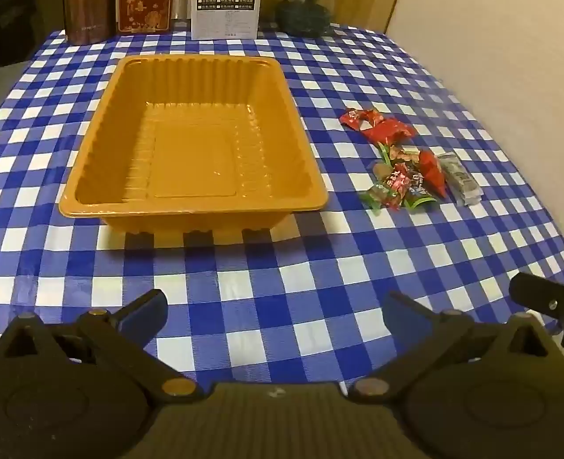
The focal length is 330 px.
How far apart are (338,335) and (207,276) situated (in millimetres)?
122

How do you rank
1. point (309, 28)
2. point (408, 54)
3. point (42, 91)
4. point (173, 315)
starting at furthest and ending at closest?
point (408, 54) → point (309, 28) → point (42, 91) → point (173, 315)

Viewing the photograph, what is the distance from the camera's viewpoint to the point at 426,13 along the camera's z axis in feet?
2.026

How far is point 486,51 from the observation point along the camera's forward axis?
49.4 cm

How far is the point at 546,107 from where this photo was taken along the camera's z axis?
0.402 meters

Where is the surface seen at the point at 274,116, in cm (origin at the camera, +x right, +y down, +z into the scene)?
(-0.8, -12.9, 36.2)

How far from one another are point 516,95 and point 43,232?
29.22 inches

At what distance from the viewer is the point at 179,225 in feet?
0.933

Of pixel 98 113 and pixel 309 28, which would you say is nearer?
pixel 98 113

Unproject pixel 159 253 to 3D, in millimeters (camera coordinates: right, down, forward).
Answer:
(-109, 22, 280)

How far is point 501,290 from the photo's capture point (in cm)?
32.0

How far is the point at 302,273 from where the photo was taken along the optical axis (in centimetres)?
29.5

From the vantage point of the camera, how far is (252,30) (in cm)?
57.3

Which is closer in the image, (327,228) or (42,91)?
(327,228)

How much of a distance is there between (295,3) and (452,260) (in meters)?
0.581

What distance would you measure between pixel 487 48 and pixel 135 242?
0.693 m

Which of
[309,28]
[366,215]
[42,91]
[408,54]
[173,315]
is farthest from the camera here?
[408,54]

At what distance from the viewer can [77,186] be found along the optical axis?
22.7 centimetres

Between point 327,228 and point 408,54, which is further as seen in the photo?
point 408,54

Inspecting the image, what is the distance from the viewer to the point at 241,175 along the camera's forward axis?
35.5 cm

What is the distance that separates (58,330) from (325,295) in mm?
237

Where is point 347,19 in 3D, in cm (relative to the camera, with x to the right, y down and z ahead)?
(17.8, -55.0, 72.8)

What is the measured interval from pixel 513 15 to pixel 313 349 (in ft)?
2.155
